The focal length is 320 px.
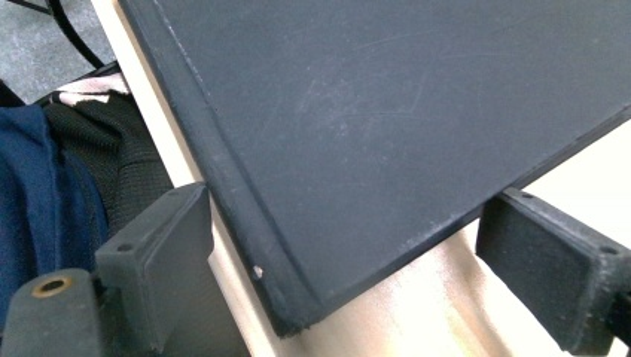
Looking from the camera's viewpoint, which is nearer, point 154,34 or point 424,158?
point 424,158

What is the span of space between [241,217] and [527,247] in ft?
0.292

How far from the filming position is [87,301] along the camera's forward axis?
50 millimetres

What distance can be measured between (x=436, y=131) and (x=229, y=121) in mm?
88

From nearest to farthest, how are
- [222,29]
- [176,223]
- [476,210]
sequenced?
[176,223]
[476,210]
[222,29]

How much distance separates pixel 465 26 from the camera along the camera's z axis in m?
0.149

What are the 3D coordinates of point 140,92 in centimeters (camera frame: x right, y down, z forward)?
(-8.6, -4.2, 15.8)

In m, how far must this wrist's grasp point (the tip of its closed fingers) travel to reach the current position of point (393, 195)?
0.023

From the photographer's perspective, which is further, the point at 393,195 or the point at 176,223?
the point at 393,195

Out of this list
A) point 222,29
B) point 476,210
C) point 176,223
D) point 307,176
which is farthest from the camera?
point 222,29

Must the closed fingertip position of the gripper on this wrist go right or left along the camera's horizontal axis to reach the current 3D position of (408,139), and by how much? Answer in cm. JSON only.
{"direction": "right", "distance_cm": 2.9}

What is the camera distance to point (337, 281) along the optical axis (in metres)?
0.111

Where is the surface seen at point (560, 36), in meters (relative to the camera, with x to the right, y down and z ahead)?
(0.108, -0.062, 0.141)

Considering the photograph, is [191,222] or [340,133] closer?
[191,222]

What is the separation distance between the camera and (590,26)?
0.142 meters

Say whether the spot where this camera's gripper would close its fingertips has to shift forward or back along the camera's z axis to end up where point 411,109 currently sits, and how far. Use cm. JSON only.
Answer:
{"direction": "forward", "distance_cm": 2.3}

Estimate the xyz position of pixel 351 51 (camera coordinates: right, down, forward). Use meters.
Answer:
(0.017, -0.059, 0.151)

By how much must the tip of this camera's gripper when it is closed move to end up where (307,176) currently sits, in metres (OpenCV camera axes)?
(-0.012, -0.007, 0.017)

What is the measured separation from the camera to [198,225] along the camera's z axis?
0.082m

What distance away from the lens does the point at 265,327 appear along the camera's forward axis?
0.115 m

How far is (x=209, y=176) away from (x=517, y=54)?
0.141 meters

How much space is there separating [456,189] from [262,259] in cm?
7.5

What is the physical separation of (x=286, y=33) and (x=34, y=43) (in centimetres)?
160.4

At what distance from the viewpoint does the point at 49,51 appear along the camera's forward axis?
1.228m

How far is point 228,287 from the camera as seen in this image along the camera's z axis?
114 mm

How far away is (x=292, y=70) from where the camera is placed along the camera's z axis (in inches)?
5.92

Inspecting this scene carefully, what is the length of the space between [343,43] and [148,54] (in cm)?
10.2
